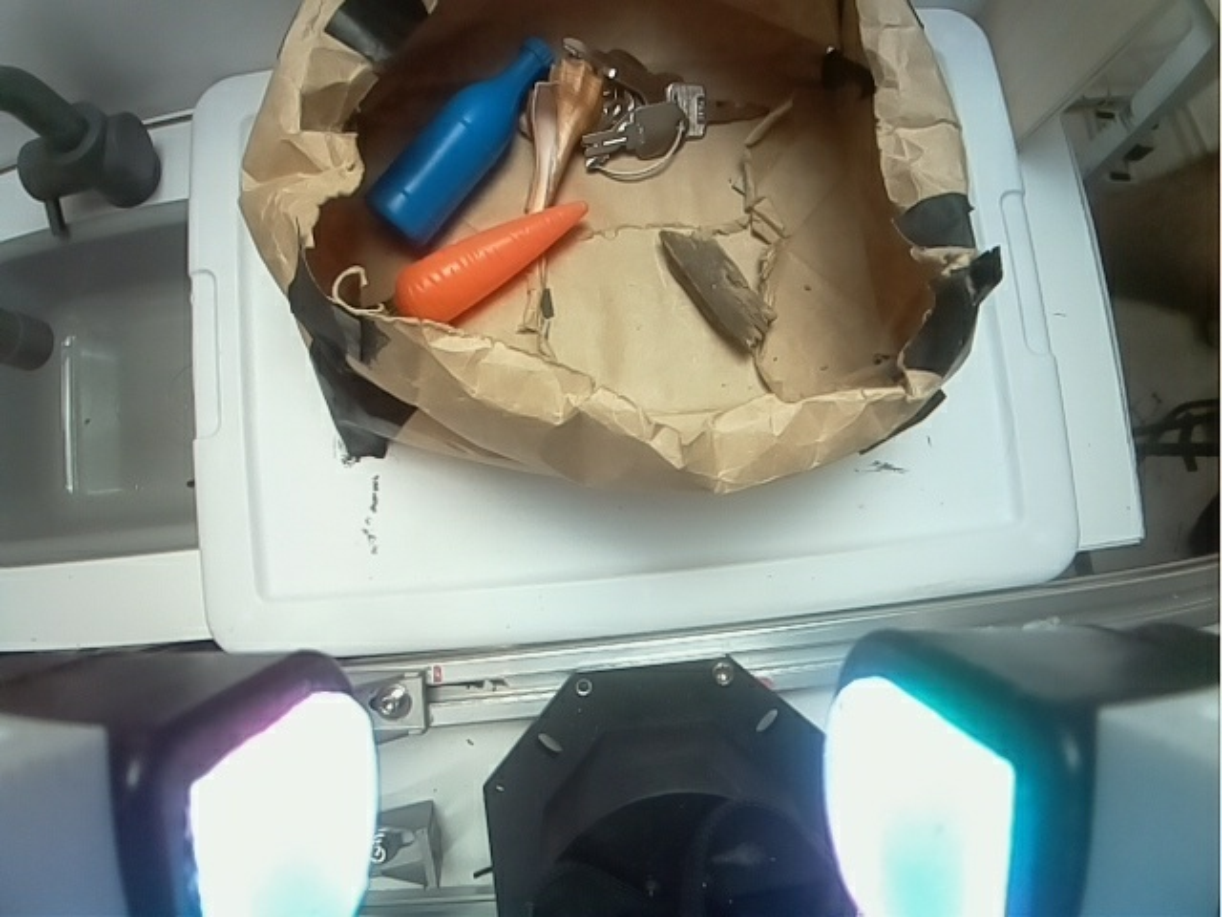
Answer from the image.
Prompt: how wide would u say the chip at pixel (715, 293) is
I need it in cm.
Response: 2.5 centimeters

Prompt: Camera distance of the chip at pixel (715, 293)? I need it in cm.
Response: 28.8 centimeters

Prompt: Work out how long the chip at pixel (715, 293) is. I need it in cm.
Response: 6.6 centimeters

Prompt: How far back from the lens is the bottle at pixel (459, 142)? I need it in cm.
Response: 28.6 centimeters

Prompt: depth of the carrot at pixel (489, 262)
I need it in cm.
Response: 28.6 centimeters

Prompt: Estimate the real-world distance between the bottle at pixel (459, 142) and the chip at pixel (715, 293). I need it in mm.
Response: 137 millimeters

